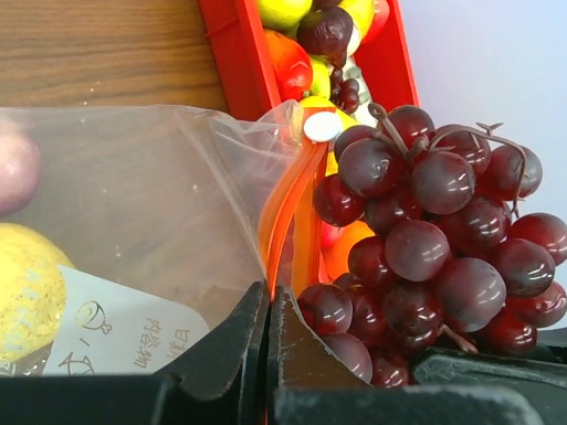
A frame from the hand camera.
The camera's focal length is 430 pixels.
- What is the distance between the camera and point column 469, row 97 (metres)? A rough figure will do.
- About 0.61 m
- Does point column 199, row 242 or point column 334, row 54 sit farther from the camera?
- Point column 334, row 54
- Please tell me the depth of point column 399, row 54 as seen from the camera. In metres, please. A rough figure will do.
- About 0.57 m
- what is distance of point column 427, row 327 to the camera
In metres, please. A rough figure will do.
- About 0.16 m
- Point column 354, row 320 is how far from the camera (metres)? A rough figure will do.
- About 0.17 m
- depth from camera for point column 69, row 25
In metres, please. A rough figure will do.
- About 0.33 m
